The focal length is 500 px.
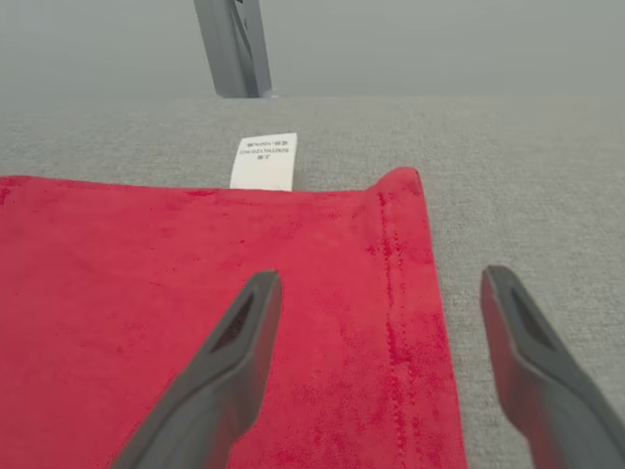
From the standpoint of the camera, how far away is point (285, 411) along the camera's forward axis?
13.6 cm

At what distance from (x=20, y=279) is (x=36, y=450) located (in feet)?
0.240

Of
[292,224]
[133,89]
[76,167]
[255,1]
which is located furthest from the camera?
[133,89]

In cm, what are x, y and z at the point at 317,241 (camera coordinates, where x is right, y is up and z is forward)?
(0.2, -0.3, 18.9)

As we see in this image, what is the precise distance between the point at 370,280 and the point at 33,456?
10.6 centimetres

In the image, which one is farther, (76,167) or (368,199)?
(76,167)

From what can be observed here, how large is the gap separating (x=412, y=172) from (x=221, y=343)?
142 mm

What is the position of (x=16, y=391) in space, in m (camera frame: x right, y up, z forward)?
(-0.083, -0.044, 0.150)

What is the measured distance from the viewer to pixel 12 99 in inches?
25.91

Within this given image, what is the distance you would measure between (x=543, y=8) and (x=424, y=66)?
0.145 metres

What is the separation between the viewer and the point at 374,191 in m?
0.207

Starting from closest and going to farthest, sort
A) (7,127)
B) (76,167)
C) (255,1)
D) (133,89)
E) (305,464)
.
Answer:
(305,464), (76,167), (7,127), (255,1), (133,89)

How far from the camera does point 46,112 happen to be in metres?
0.319

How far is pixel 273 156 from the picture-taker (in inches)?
8.58

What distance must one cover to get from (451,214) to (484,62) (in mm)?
442

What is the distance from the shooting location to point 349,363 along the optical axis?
14.4cm

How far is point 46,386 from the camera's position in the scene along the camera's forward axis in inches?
5.89

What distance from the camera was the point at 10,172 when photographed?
0.826 ft

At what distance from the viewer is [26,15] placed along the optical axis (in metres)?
0.590

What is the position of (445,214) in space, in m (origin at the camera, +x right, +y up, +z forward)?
(0.055, 0.008, 0.200)

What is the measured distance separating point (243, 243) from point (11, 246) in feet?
0.290

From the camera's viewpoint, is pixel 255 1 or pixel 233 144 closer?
pixel 233 144
